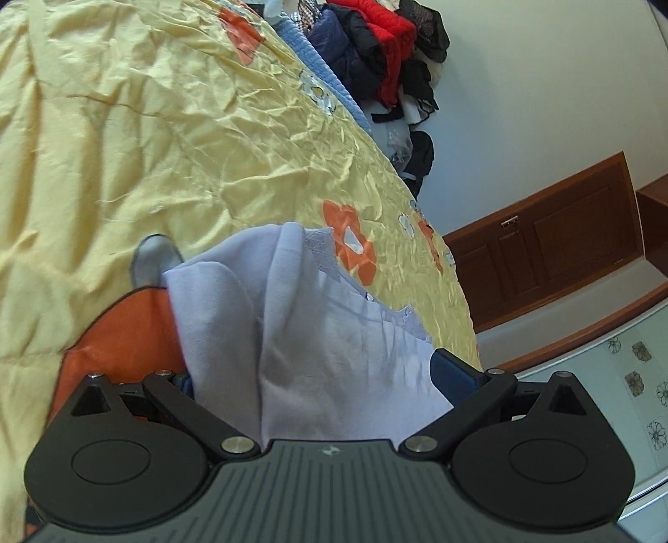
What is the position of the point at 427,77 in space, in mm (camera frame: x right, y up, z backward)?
(547, 1123, -1427)

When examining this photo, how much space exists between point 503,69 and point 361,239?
2.074 m

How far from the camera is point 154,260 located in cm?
12.8

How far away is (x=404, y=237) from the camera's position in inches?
21.07

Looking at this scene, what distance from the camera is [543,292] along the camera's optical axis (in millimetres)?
2099

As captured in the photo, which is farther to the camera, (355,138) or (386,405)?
(355,138)

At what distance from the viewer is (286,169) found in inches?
10.30

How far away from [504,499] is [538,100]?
2.361 m

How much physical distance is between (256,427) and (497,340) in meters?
2.612

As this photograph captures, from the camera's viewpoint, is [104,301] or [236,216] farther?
[236,216]

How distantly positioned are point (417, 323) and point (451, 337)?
223 millimetres

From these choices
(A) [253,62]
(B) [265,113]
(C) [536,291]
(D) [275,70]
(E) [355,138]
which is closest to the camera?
(B) [265,113]

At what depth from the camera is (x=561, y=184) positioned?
1.707 m

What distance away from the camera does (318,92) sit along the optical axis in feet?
1.558

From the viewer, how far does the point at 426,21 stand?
1137 mm

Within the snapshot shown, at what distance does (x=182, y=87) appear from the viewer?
0.589 feet

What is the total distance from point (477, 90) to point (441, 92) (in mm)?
250

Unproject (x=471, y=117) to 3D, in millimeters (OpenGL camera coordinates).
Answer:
(935, 1051, -1712)

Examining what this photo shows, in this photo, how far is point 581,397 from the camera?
6.3 centimetres

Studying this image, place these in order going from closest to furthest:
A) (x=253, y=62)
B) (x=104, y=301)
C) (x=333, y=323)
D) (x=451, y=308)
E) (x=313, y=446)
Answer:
(x=313, y=446) → (x=104, y=301) → (x=333, y=323) → (x=253, y=62) → (x=451, y=308)

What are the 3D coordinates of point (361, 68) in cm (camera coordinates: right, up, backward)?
(14.1, 92.9, -116.2)

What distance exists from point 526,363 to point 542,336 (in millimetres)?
1243

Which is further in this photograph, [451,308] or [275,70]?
[451,308]
